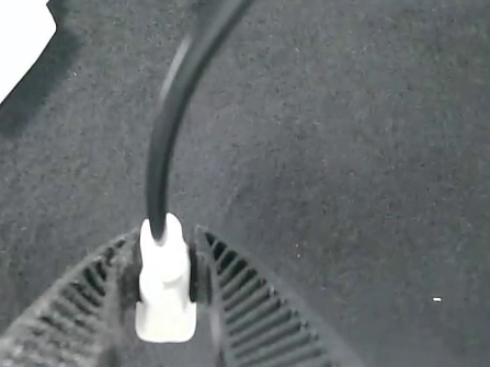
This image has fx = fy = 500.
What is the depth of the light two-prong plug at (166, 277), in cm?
12.0
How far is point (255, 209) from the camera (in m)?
0.182
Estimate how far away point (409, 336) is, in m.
0.175
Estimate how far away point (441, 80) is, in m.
0.190
